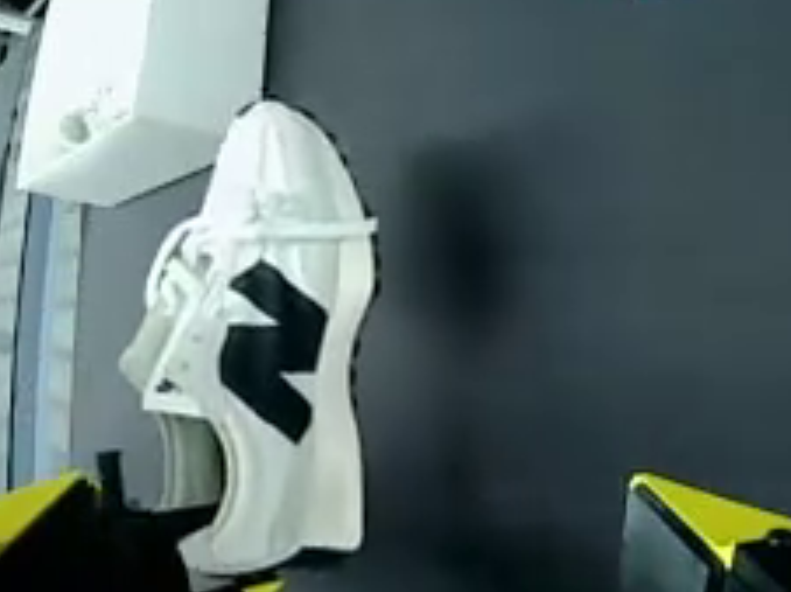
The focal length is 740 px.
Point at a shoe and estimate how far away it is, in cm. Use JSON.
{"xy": [260, 285], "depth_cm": 40.2}
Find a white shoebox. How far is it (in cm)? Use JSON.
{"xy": [152, 43], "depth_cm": 64.4}
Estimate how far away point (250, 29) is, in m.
0.729
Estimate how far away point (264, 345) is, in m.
0.392
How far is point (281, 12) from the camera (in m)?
0.736
